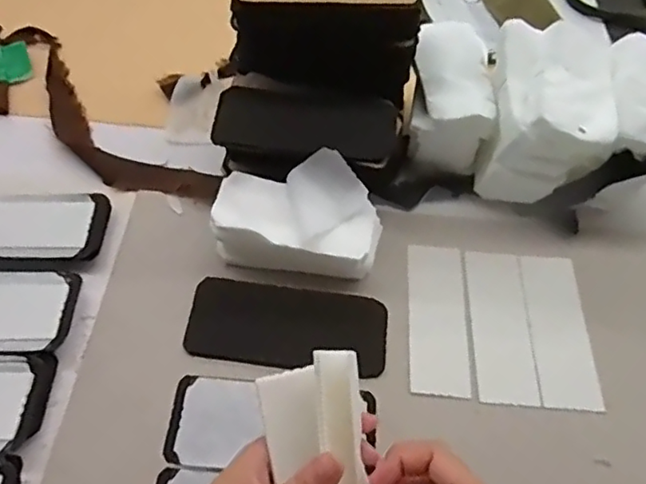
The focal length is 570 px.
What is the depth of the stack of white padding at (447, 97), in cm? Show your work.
Edge pixels: (459, 21), (450, 172)
Physical span ≈ 16.2 cm
Span in the image = √((459 − 450)² + (172 − 21)²) = 151 px
Depth = focal length × physical span ÷ span in the image = 570 × 16.2 ÷ 151 = 61.2 cm
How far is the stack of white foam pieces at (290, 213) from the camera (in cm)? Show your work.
Edge pixels: (210, 220), (380, 219)
Physical span ≈ 16.3 cm
Span in the image = √((380 − 210)² + (220 − 219)²) = 170 px
Depth = focal length × physical span ÷ span in the image = 570 × 16.3 ÷ 170 = 54.7 cm
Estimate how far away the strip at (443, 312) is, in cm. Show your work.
Edge pixels: (438, 247), (440, 395)
Physical span ≈ 13.7 cm
Span in the image = √((440 − 438)² + (395 − 247)²) = 148 px
Depth = focal length × physical span ÷ span in the image = 570 × 13.7 ÷ 148 = 52.8 cm
